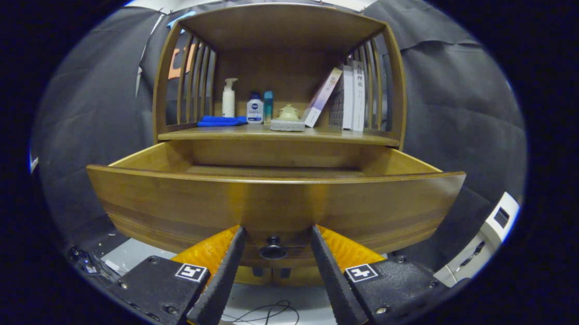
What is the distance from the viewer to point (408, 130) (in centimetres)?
78.4

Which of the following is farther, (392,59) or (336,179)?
(392,59)

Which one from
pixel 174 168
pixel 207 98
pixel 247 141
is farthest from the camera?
pixel 207 98

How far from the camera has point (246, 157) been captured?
0.43 metres

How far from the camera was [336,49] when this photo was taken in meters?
0.47

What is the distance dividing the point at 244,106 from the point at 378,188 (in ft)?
1.99

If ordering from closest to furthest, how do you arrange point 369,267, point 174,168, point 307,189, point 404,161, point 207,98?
point 369,267 < point 307,189 < point 404,161 < point 174,168 < point 207,98

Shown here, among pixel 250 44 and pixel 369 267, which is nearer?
pixel 369 267

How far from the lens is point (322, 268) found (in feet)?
0.30

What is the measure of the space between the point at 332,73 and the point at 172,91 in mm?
959

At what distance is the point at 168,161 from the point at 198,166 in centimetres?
11.8

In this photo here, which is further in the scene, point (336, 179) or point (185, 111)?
point (185, 111)

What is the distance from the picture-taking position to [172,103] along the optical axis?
788 millimetres

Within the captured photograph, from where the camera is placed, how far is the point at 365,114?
464mm

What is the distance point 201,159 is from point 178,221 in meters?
0.33

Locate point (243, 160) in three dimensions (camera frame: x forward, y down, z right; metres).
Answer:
(0.433, -0.005, -0.120)

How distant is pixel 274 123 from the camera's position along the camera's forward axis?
333 mm

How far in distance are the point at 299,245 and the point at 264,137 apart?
0.22 metres

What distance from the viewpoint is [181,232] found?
5.57 inches

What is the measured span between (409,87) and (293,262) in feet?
3.57

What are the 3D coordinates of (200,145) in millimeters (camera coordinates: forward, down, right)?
(406, -51, -238)

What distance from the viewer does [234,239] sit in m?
0.11

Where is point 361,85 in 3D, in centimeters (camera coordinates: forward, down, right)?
(42.8, -26.9, 22.4)
